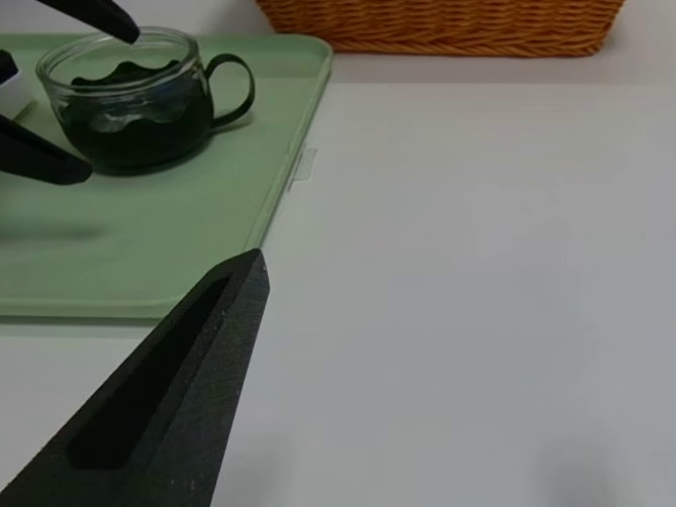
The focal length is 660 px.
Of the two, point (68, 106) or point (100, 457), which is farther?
point (68, 106)

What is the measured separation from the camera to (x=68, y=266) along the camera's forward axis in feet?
1.026

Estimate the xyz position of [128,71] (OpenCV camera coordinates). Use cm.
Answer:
(-10.9, -9.7, 38.4)

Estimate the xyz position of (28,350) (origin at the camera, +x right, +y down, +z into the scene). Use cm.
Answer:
(-11.8, 3.9, 27.7)

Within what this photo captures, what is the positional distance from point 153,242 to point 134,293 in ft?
0.110

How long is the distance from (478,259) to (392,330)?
0.186 ft

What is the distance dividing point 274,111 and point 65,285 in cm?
16.4

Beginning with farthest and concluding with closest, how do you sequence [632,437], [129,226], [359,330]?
[129,226]
[359,330]
[632,437]

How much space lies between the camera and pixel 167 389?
0.088 m

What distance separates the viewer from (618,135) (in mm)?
357

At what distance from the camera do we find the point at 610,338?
24.1cm

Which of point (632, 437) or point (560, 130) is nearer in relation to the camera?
point (632, 437)

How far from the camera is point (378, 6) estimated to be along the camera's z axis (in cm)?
43.8

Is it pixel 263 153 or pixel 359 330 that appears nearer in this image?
pixel 359 330

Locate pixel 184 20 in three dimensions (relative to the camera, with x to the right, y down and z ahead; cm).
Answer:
(-11.5, -18.0, 55.2)

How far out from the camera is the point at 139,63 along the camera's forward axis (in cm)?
39.3

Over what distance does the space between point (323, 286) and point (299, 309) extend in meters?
0.016

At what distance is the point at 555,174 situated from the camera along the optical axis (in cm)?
33.3

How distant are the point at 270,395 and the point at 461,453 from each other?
7.3cm

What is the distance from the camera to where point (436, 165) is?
35.2cm

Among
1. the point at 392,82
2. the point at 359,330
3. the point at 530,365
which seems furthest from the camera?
the point at 392,82

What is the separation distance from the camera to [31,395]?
0.847ft

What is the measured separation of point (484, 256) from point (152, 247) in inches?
5.92
